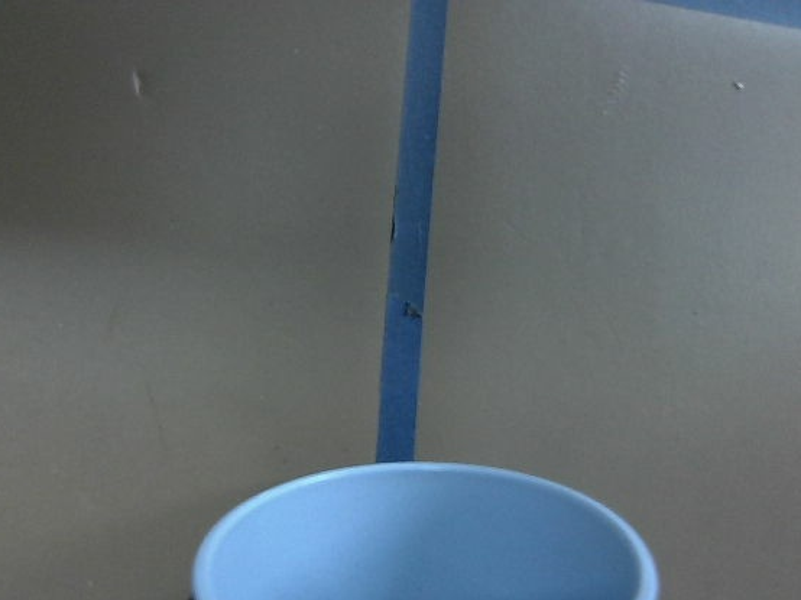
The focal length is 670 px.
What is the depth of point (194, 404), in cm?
16.9
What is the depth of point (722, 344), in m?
0.190
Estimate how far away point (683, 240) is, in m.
0.190
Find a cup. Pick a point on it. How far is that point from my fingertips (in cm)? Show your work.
Where the fingertips would meet: at (405, 591), depth ≈ 16.0 cm
Cup: at (389, 577), depth ≈ 14.4 cm
Forward = object depth - fingertip depth = 14.4 - 16.0 = -1.6 cm
Right of the fingertips ≈ -0.5 cm
Down from the fingertips ≈ -0.9 cm
Distance = √(forward² + right² + down²) = √((-1.6)² + (-0.5)² + (-0.9)²) = 1.9 cm
